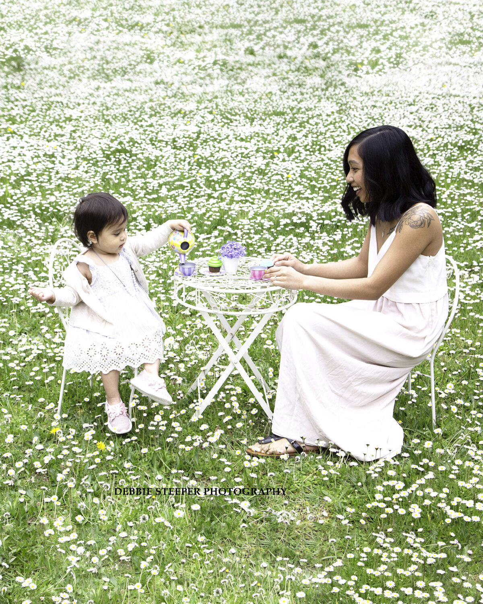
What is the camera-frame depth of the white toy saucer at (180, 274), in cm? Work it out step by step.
Edges: (174, 272), (195, 275)
Physical size across the line of sight ≈ 14.3 cm
Apparent size = √((195 − 174)² + (275 − 272)²) = 21 px
Focal length ≈ 580 px
Distance = focal length × physical size ÷ apparent size = 580 × 14.3 ÷ 21 = 395.0 cm
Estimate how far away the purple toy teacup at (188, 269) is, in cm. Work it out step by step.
Edges: (178, 268), (195, 268)
Physical size across the line of sight ≈ 10.5 cm
Apparent size = 195 − 178 = 17 px
Distance = focal length × physical size ÷ apparent size = 580 × 10.5 ÷ 17 = 358.2 cm
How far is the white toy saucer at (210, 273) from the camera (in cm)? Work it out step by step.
Edges: (198, 270), (225, 272)
Physical size across the line of sight ≈ 17.2 cm
Apparent size = √((225 − 198)² + (272 − 270)²) = 27 px
Distance = focal length × physical size ÷ apparent size = 580 × 17.2 ÷ 27 = 369.5 cm
